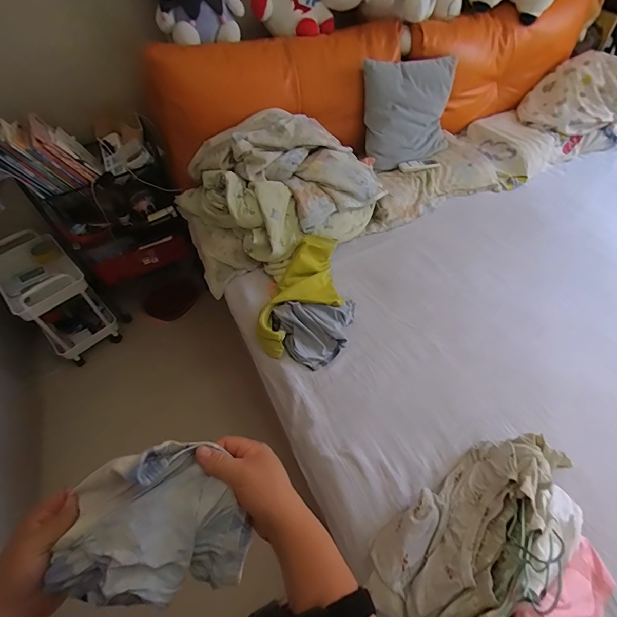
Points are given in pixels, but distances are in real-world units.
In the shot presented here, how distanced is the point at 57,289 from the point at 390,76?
56.47 inches

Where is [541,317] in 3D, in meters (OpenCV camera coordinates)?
(0.663, 0.026, 1.070)

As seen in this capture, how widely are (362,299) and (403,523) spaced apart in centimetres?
60.1

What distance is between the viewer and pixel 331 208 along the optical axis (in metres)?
1.192

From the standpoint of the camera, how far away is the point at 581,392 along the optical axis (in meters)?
0.949

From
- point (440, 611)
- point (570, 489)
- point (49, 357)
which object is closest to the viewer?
point (440, 611)

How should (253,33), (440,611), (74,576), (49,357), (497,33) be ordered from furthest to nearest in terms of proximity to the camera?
(49,357), (497,33), (253,33), (440,611), (74,576)

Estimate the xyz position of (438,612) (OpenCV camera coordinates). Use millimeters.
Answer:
(220, 514, 635)

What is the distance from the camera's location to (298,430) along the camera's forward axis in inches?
37.62

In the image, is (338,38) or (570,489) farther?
(338,38)

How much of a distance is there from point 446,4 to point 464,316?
1126 mm

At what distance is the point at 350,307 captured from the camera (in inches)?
44.05

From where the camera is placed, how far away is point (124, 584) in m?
0.344

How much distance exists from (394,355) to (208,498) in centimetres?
73.8

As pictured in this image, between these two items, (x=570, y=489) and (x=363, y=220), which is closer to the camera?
(x=570, y=489)

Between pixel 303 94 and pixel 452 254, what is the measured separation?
0.735 m

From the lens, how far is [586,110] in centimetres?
151.8

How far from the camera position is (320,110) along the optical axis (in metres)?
1.325

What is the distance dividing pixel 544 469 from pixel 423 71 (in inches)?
50.13

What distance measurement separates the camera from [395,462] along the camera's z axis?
0.875 metres

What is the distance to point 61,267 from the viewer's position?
1548 millimetres

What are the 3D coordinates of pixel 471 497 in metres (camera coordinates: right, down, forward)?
(0.337, 0.389, 0.774)

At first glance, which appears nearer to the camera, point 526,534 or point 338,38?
point 526,534
